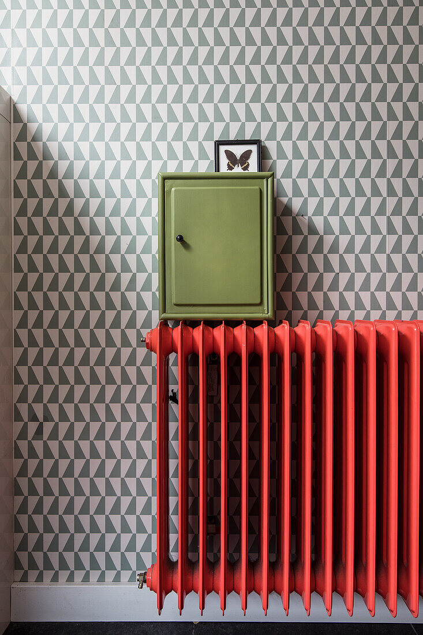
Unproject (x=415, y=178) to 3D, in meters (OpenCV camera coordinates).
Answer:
(0.60, -0.41, 1.10)

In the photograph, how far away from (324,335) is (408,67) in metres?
0.86

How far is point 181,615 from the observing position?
1057mm

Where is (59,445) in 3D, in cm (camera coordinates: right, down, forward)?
(-45, 38, 111)

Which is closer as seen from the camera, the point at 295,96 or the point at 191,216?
the point at 191,216

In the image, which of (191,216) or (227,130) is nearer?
(191,216)

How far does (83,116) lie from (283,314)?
83 cm

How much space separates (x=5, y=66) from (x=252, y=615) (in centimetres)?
175

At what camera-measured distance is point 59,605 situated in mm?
1076

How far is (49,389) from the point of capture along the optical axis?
1112 millimetres

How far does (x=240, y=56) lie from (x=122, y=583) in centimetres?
158

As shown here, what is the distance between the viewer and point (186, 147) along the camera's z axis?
1.09 m

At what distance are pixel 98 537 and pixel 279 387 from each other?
27.4 inches

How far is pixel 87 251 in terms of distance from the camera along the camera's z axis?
43.6 inches

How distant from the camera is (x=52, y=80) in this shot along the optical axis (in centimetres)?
110

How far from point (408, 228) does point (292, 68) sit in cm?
58

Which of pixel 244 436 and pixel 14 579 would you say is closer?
pixel 244 436

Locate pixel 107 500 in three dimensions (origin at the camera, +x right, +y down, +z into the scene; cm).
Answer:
(-31, 54, 109)

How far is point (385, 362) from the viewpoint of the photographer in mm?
918

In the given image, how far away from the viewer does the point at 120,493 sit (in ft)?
3.59

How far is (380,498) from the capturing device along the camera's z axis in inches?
40.4
